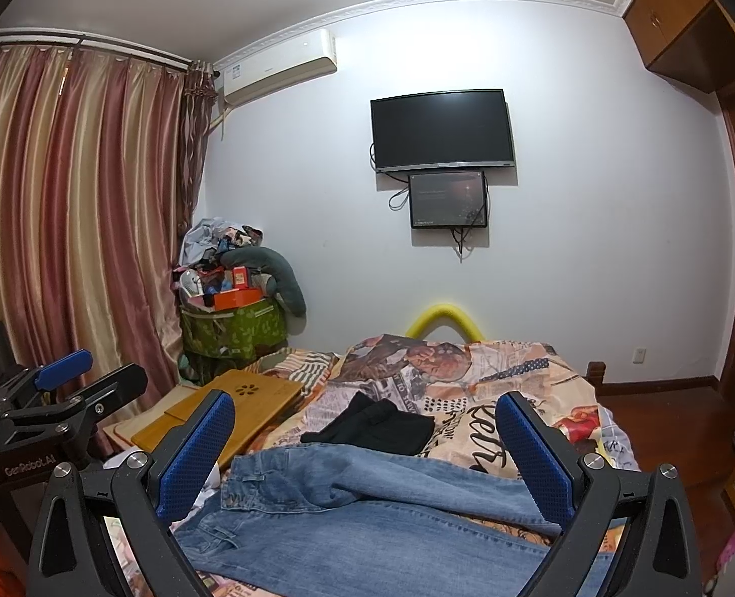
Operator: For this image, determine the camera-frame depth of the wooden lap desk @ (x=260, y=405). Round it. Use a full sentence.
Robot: The picture puts the wooden lap desk @ (x=260, y=405) at a depth of 3 feet.
